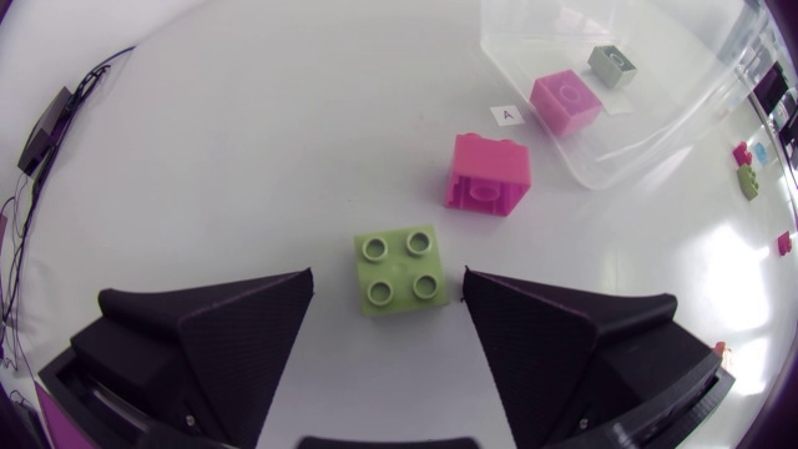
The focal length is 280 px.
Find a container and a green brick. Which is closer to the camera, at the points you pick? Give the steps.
Container: pixel (577, 25), depth: about 18.6 cm
Green brick: pixel (403, 267), depth: about 9.9 cm
Depths: 9.9 < 18.6
Closer: green brick
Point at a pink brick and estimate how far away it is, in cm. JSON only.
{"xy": [489, 186], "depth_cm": 10.8}
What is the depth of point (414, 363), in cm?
10.2
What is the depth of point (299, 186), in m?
0.141
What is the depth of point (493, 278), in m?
0.083
